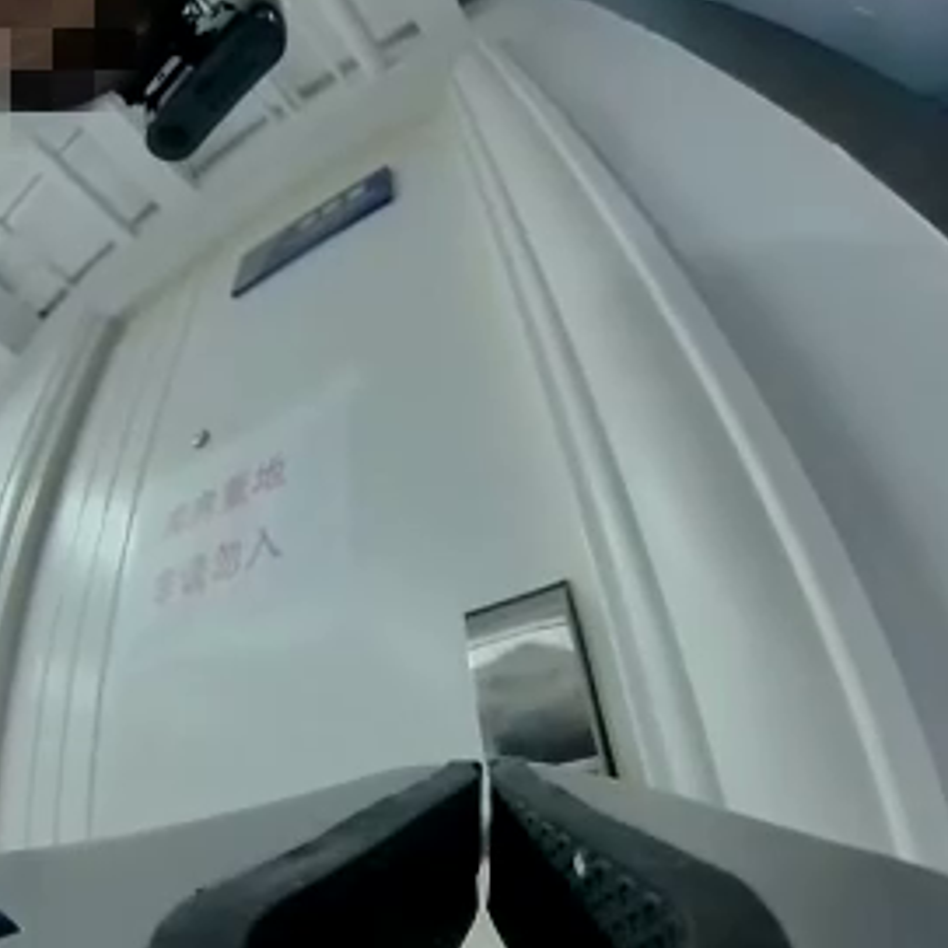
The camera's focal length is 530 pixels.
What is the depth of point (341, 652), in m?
0.352
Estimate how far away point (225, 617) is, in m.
0.421
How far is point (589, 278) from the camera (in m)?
0.344
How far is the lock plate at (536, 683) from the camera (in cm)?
29.7
